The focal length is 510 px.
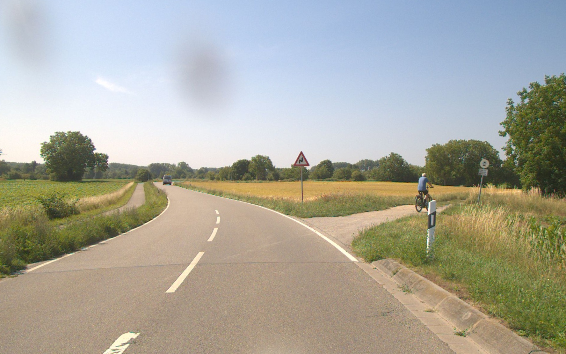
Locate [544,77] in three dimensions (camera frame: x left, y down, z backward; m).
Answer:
(-22.43, -8.11, -43.55)

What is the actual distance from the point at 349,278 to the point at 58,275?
5.11 metres

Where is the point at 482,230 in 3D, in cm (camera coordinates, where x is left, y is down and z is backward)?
(-460, 117, -1173)

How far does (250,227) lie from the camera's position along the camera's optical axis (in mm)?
17053

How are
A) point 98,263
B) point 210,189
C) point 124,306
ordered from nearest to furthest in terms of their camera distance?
point 124,306 < point 98,263 < point 210,189

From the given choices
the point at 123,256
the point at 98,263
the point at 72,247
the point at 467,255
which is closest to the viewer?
the point at 467,255

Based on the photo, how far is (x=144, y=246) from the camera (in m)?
12.9

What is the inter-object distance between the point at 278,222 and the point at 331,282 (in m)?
11.2

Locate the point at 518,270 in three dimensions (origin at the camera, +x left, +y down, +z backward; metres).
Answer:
(-3.55, 1.35, -7.66)

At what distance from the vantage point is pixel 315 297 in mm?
6784

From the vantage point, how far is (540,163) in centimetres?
4311

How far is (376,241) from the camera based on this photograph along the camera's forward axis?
11.1 m

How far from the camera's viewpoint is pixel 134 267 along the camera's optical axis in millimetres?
9590

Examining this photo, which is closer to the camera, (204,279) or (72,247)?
(204,279)

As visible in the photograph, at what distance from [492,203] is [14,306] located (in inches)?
909

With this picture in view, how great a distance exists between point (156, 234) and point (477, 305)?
1202 centimetres

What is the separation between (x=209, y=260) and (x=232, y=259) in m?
0.45

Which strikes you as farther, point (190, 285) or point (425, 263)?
point (425, 263)

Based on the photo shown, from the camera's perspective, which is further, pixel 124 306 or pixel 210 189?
pixel 210 189

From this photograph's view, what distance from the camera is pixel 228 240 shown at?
13432 mm

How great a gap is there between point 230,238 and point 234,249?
230cm

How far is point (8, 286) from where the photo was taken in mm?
8336

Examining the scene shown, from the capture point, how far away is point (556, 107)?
43313 millimetres
